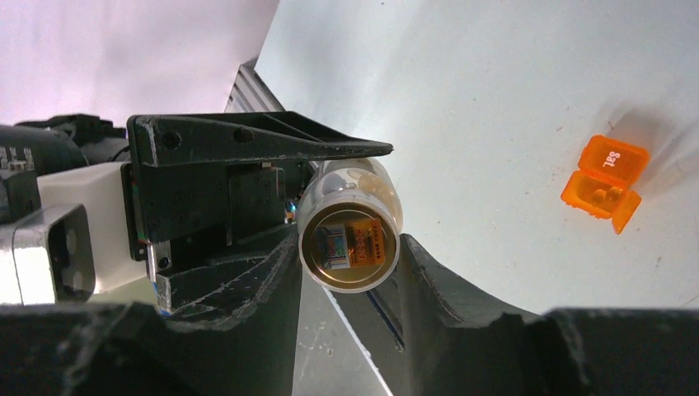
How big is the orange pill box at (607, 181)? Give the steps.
Actual size ≈ 5.7 cm
Edges: (592, 214), (627, 143)
Apparent size = sqrt((627 - 592)^2 + (214 - 143)^2) = 79 px
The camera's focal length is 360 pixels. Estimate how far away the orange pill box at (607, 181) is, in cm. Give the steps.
Depth = focal length * actual size / apparent size = 360 * 5.7 / 79 = 26.0 cm
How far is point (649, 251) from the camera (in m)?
0.268
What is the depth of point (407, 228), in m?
0.428
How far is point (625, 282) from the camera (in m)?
0.278
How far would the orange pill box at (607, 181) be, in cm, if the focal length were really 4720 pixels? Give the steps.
Depth = focal length * actual size / apparent size = 4720 * 5.7 / 79 = 340.6 cm
